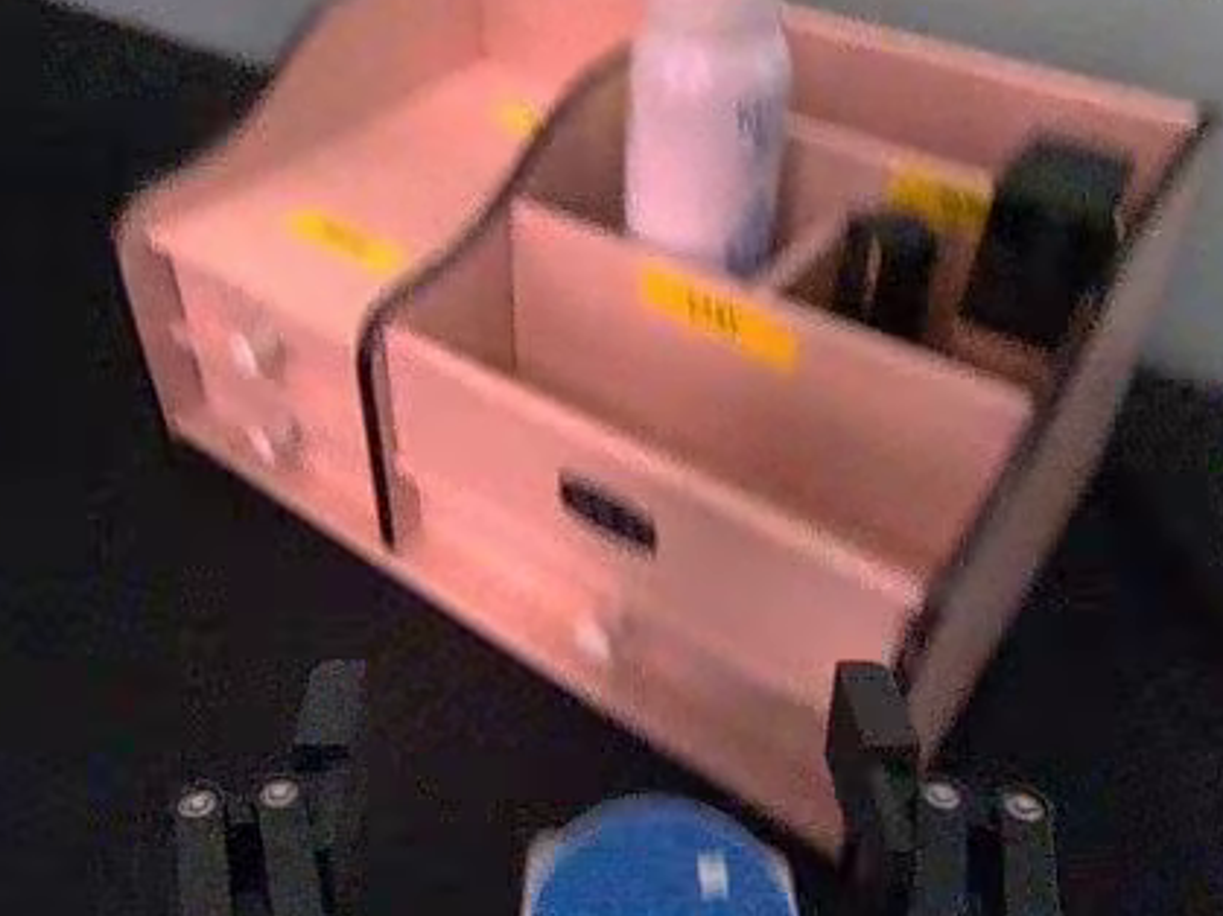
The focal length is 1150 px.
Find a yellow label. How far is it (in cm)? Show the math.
Position in the image: (675, 296)
Edge pixels: (640, 279), (796, 352)
Apparent span = √((796 − 640)² + (352 − 279)²) = 172 px
Real span ≈ 4.9 cm
Distance from the camera = focal length × real span ÷ apparent span = 1150 × 4.9 ÷ 172 = 32.8 cm
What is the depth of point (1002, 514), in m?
0.25
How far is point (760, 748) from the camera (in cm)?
30.7
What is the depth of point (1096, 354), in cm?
27.7
